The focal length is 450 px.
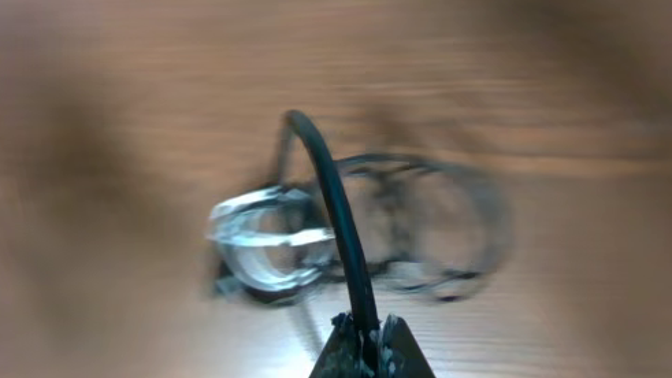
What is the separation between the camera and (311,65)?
40.4 centimetres

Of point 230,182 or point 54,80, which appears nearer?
point 230,182

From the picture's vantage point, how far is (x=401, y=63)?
1.288 ft

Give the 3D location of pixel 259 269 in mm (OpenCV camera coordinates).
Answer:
(-67, 71, 398)

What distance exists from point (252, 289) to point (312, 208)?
0.295 feet

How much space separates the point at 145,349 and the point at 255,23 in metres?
0.313

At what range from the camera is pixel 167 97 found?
422 mm

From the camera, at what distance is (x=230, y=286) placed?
1.316ft

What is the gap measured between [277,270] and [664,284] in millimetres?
328

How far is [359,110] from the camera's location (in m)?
0.395

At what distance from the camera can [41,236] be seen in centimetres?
43.1

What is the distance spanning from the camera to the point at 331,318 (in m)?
0.386

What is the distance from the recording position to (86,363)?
0.416m

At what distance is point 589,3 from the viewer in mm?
373

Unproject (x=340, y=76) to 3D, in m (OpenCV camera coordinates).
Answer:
(0.004, -0.101, 0.400)

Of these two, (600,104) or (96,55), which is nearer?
(600,104)

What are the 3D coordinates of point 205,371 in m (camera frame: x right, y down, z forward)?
(-0.116, 0.164, 0.400)

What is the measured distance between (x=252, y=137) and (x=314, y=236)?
0.345 feet

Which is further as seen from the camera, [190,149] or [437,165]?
[190,149]

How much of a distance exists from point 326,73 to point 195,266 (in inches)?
8.28

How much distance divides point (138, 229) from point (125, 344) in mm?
105

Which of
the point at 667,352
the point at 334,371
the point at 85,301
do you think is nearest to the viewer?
the point at 334,371

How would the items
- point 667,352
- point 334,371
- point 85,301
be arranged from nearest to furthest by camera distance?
1. point 334,371
2. point 667,352
3. point 85,301
